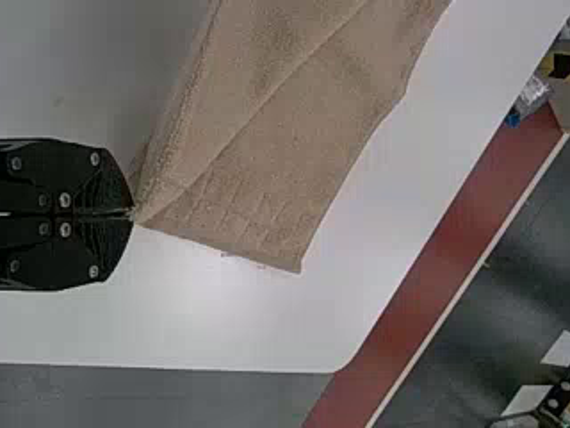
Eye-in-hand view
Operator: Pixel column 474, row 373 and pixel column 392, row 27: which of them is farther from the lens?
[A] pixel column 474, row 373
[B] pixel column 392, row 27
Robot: A
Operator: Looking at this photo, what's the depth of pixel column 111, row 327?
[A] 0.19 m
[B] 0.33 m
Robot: B
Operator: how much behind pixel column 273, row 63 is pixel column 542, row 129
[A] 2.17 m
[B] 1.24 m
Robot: A
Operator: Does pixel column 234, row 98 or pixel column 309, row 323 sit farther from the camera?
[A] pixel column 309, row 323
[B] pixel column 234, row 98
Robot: A
